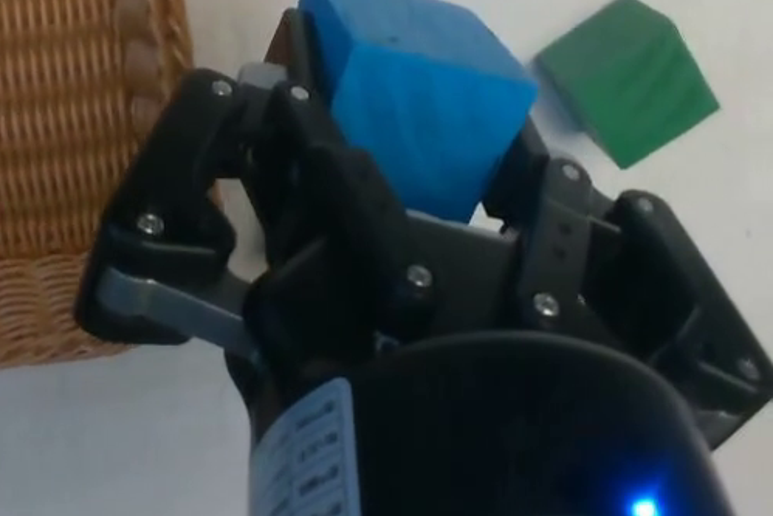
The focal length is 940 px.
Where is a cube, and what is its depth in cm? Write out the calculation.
Pixel: (623, 70)
Edge pixels: (588, 19), (672, 140)
Apparent size = sqrt((672 - 588)^2 + (140 - 19)^2) = 147 px
True size ≈ 6.8 cm
Distance = focal length * true size / apparent size = 940 * 6.8 / 147 = 43.5 cm
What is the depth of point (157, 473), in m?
0.543
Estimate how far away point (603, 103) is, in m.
0.407
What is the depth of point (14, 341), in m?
0.432
